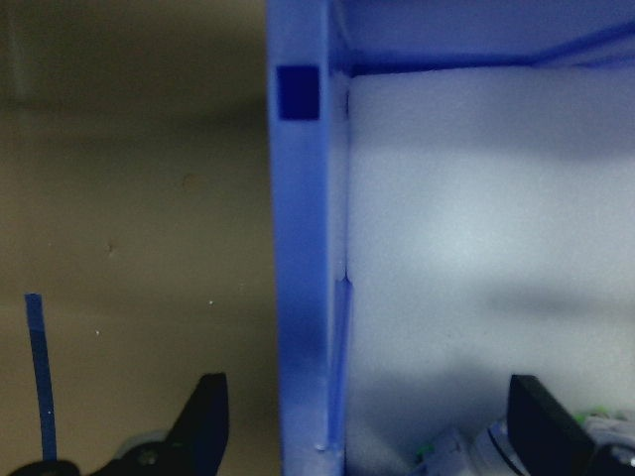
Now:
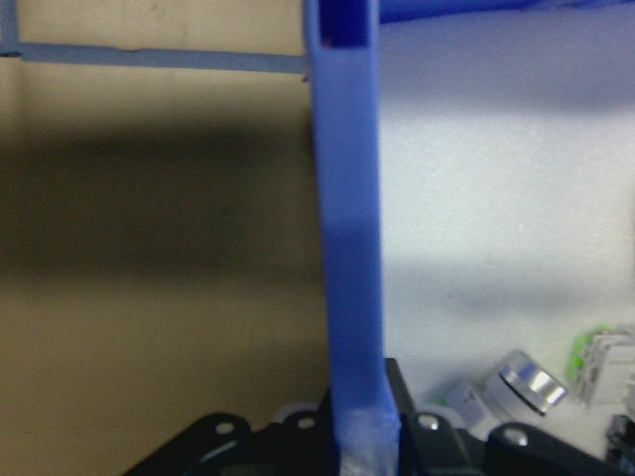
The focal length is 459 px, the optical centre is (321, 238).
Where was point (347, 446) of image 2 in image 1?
out of view
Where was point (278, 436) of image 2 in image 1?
on the gripper
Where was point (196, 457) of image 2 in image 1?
on the gripper
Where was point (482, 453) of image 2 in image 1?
on the gripper
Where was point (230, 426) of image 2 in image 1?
on the gripper
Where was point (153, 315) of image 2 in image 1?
out of view
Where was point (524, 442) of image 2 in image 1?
on the gripper
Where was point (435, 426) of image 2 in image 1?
on the gripper
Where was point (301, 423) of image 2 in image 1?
on the gripper
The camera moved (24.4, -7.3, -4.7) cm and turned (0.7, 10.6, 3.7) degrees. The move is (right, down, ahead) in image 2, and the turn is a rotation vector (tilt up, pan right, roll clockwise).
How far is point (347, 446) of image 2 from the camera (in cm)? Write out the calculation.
In image 1: out of view, so can't triangulate
Depth ≈ 11.2 cm
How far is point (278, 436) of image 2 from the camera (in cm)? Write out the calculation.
In image 1: it moves with the camera, so can't triangulate
Depth ≈ 11.1 cm
